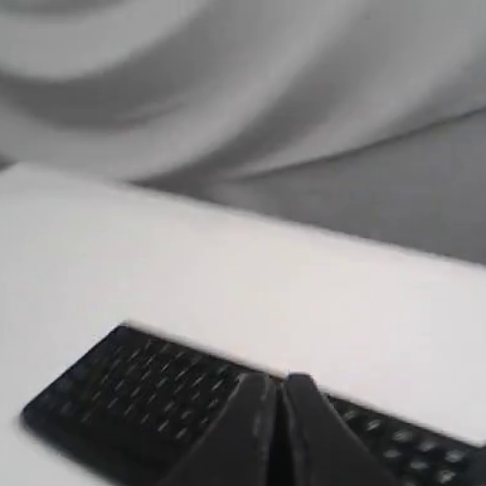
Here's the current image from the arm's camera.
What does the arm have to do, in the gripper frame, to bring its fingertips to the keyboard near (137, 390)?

0.112 meters left, 0.211 meters down, 0.377 meters forward.

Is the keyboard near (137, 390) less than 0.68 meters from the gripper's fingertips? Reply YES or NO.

YES.

